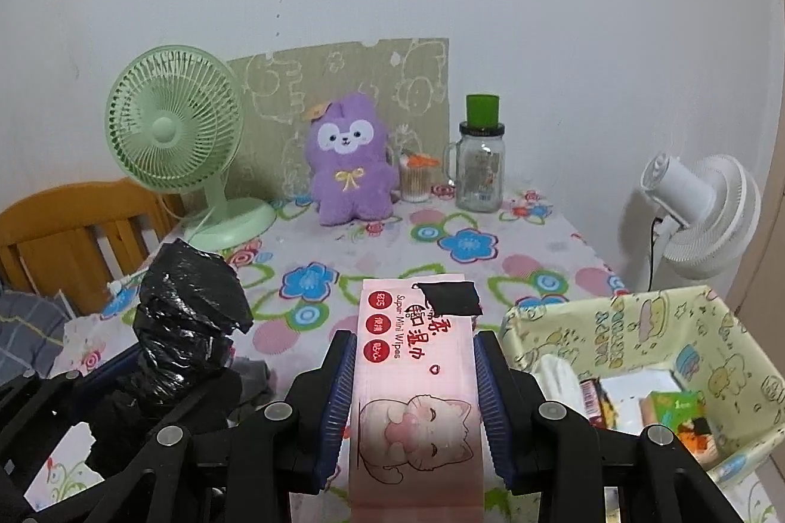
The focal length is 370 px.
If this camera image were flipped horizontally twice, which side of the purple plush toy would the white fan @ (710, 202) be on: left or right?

right

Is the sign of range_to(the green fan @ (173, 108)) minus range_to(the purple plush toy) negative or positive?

negative

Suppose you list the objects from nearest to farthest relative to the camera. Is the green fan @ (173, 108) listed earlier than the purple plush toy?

yes

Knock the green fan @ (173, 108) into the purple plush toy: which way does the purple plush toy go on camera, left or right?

right

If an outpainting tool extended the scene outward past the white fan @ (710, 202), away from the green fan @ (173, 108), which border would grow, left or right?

right

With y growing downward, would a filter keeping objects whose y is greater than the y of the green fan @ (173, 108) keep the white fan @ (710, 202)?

yes

